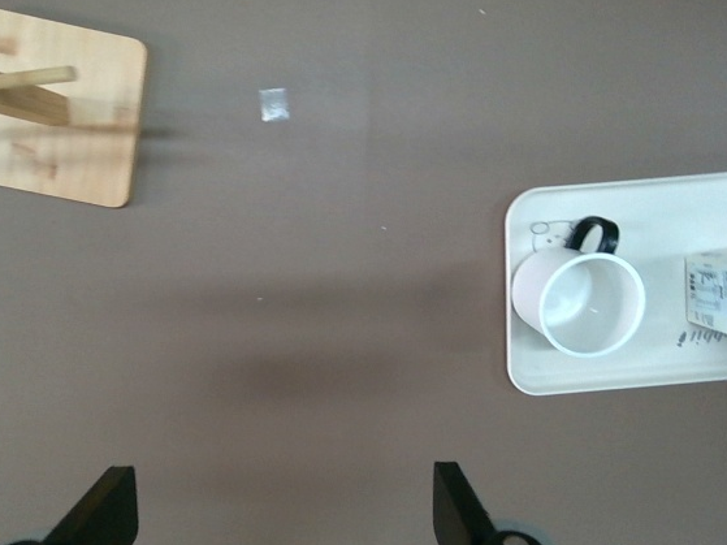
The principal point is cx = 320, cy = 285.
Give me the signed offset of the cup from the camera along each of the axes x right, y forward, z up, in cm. (27.9, 53.2, -1.5)
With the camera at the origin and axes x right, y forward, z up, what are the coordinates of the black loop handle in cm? (28.1, 48.7, 4.4)
